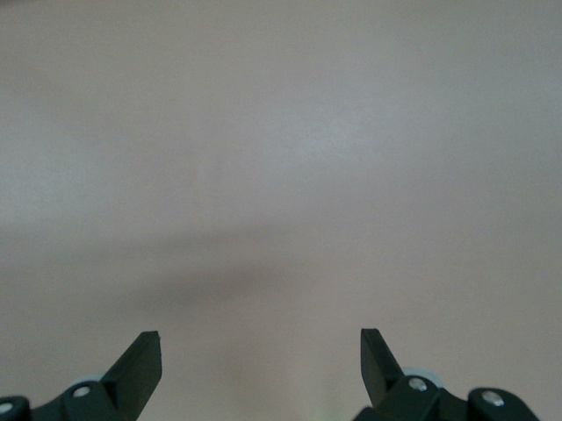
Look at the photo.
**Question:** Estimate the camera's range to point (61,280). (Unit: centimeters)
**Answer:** I'd estimate 65.9 cm.

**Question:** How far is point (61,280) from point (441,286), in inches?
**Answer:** roughly 29.1 in

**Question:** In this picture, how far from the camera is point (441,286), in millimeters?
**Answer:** Roughly 654 mm.

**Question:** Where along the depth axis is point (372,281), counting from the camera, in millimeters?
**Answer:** It's 654 mm away.

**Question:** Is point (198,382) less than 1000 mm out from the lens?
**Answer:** Yes.

